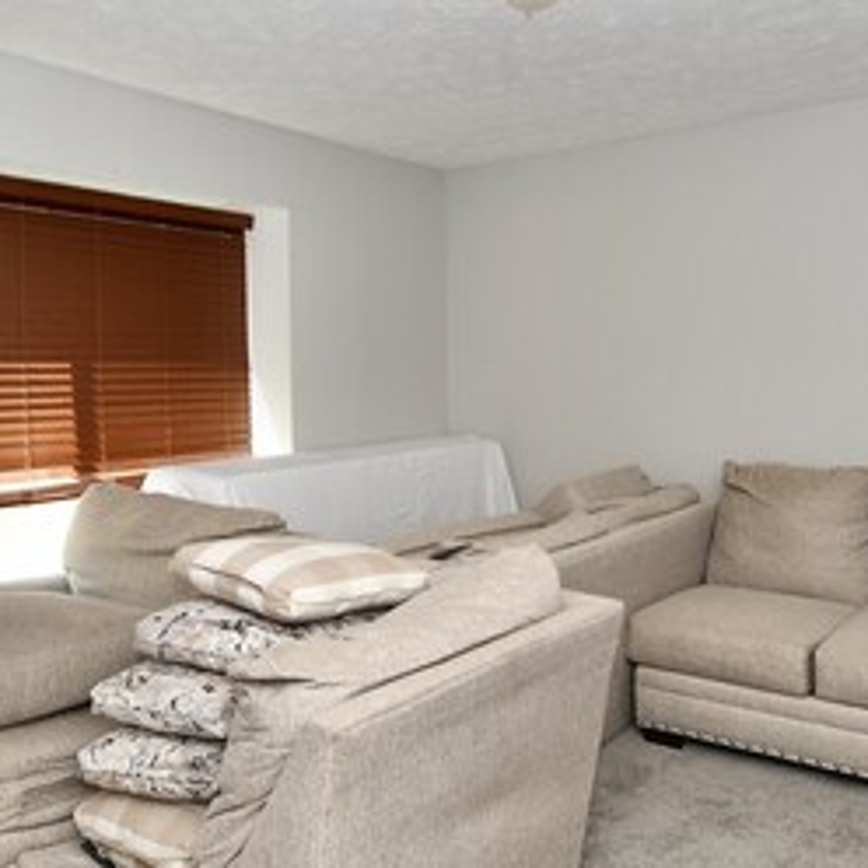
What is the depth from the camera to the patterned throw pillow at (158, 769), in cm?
206.2
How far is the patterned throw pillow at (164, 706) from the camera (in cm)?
208.8
